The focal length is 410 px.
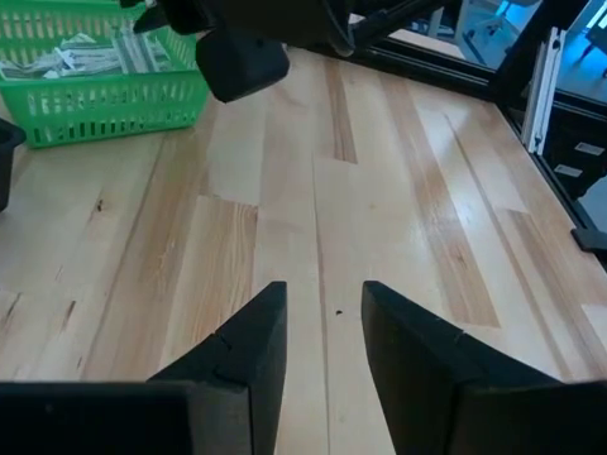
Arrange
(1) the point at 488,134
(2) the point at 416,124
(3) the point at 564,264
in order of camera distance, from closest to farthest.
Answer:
1. (3) the point at 564,264
2. (2) the point at 416,124
3. (1) the point at 488,134

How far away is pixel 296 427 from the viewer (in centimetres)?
20.2

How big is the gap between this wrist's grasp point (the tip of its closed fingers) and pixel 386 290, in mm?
17

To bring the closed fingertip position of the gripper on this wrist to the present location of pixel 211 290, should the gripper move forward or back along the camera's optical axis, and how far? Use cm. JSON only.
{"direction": "forward", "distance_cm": 13.3}

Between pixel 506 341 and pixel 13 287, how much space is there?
0.305 metres

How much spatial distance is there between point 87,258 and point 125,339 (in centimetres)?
5.7

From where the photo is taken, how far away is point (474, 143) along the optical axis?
1.570ft

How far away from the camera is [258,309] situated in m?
0.086

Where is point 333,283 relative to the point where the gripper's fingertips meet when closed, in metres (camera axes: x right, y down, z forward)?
(0.013, 0.017, 0.164)

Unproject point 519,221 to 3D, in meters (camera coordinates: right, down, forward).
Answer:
(0.203, -0.005, 0.392)

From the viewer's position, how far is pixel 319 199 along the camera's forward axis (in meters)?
0.330

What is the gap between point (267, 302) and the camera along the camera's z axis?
9.0 cm

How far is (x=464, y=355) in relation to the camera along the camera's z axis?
0.067 m

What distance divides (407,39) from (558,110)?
0.233m

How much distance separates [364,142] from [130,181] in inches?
8.94

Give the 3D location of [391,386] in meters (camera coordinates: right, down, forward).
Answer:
(0.018, 0.033, 0.085)

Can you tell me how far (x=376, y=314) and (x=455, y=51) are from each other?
2.181ft

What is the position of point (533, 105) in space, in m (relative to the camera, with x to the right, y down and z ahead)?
(0.282, -0.150, 0.512)

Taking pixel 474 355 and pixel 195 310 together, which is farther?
pixel 195 310

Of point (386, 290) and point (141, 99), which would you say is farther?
point (141, 99)

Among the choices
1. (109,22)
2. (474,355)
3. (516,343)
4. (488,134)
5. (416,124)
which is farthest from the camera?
(488,134)

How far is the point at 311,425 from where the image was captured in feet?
0.673

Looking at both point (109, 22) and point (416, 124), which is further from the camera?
point (416, 124)

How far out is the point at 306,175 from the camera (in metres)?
0.346

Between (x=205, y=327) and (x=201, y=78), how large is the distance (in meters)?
0.191

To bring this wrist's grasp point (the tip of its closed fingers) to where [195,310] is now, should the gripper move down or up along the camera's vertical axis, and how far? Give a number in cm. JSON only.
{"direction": "down", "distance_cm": 2.7}

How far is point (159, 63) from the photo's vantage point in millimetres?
349
